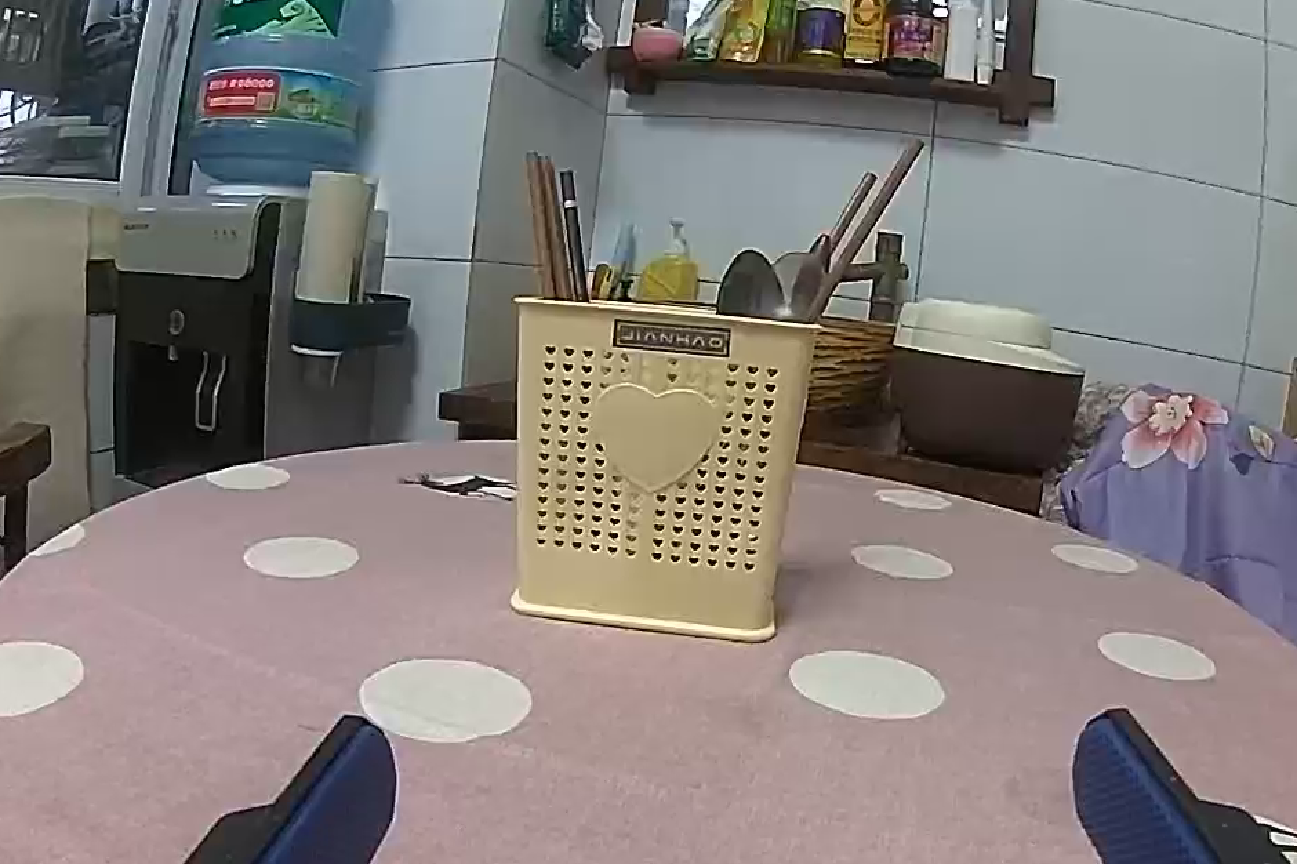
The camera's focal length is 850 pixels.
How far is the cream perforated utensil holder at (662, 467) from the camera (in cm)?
40.2
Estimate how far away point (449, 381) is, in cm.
118.1
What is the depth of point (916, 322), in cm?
95.6
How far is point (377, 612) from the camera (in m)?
0.389
